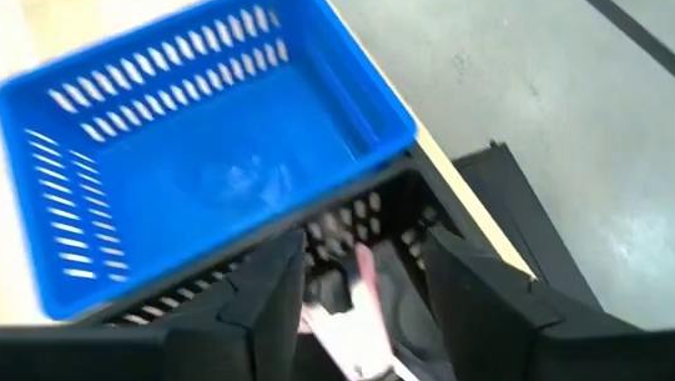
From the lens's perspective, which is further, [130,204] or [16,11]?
[16,11]

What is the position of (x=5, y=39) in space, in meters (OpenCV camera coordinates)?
(-0.215, -0.098, 0.253)

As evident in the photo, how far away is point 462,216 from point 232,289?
0.107m

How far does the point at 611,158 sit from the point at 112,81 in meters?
1.251

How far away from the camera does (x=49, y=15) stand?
0.260 metres

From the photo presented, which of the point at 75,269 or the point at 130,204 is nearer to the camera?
the point at 75,269

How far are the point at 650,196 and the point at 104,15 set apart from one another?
1.268 meters

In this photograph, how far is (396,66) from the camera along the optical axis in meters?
1.207

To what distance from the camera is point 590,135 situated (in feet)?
3.697

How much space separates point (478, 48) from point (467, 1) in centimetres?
19.2

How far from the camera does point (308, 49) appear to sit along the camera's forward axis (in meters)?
0.220

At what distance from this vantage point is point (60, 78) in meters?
0.178

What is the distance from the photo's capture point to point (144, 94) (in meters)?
0.206

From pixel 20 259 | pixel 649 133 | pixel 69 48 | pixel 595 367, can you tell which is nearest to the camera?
pixel 595 367

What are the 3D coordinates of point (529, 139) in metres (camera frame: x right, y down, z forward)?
(0.532, -0.143, 1.123)

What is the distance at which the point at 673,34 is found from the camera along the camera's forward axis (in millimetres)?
1259

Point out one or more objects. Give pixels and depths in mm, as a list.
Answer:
- stapler remover [353, 326]: 180 mm
- blue basket [184, 140]: 222 mm
- black basket [363, 214]: 172 mm

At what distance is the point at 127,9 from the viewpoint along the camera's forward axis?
0.262 meters
